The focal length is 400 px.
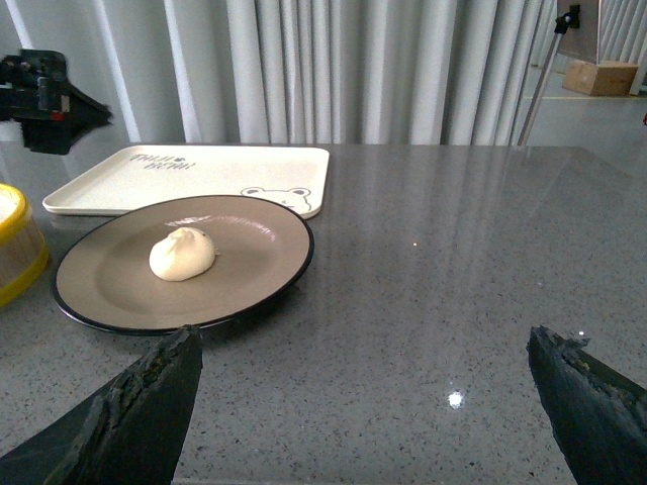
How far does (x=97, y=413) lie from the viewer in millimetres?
67

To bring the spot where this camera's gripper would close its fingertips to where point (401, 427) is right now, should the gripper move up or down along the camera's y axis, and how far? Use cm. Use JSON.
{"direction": "down", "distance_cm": 9.3}

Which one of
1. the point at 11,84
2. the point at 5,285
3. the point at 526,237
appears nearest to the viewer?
the point at 11,84

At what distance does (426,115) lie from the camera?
2.529 feet

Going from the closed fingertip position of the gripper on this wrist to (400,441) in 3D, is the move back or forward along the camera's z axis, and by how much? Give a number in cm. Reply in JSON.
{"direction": "forward", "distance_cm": 14.8}

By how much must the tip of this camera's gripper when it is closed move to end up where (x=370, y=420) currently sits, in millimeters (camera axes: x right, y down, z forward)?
(22, 91, 161)

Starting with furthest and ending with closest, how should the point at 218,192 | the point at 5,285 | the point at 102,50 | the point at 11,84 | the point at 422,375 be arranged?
the point at 102,50 → the point at 218,192 → the point at 5,285 → the point at 11,84 → the point at 422,375

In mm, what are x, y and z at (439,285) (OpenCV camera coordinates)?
(112, 37, 392)

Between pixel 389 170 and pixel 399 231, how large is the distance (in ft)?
0.713

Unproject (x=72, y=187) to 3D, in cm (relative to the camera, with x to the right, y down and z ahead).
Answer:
(-36.7, -8.8, 58.2)

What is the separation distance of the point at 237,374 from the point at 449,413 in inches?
5.97

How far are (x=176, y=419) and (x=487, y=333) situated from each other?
30.0 centimetres

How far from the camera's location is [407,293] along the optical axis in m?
0.381

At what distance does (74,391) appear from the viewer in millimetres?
286

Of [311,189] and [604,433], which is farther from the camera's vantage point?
[311,189]

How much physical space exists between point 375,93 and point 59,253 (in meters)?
0.582

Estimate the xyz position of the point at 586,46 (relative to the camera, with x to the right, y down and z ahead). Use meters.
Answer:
(0.660, -0.504, 1.001)

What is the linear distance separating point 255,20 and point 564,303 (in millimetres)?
648

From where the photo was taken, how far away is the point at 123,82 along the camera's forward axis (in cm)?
74.7

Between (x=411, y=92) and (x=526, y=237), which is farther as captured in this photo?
(x=411, y=92)

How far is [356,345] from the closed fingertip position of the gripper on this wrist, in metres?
0.230

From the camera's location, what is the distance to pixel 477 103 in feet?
2.476

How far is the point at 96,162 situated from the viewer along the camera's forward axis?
2.332 ft

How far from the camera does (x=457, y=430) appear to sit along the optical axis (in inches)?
10.02

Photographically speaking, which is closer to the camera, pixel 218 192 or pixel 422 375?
pixel 422 375

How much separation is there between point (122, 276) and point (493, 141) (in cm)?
70.8

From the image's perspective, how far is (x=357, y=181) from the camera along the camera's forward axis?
0.629 metres
